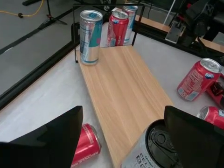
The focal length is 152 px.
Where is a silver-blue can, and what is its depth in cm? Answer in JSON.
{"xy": [90, 36], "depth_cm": 35.6}
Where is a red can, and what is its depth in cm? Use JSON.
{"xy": [85, 143], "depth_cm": 27.3}
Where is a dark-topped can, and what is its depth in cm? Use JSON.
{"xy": [157, 145], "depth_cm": 14.6}
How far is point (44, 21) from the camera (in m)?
2.23
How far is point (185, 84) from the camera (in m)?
0.43
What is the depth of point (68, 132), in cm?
7.9
